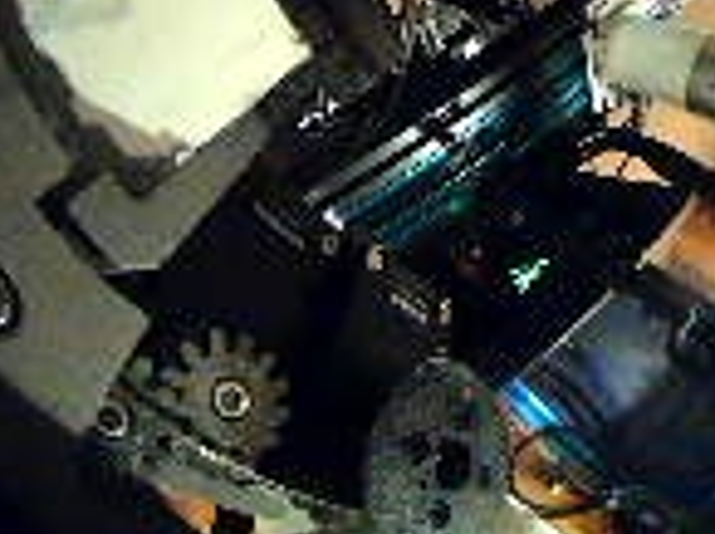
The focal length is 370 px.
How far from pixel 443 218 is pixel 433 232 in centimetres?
2.1

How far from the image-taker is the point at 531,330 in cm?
39.0

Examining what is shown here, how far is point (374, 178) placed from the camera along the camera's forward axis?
0.346m

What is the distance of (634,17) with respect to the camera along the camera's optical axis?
0.279m

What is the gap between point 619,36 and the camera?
0.957 feet

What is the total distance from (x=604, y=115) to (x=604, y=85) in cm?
4.8

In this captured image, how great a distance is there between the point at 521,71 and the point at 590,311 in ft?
0.821

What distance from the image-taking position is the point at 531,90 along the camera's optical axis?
335 millimetres

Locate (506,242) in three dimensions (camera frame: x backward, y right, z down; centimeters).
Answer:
(-47.2, 18.0, -2.0)

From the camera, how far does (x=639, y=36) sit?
277 mm

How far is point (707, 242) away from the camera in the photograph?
11.060 ft

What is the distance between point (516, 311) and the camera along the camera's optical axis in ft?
1.402

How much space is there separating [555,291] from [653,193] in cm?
16.0

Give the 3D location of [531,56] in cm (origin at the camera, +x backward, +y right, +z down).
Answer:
(-31.1, 17.6, -19.5)

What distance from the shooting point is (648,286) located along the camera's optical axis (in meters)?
0.283

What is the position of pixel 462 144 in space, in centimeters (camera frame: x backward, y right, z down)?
(-35.5, 10.2, -11.4)
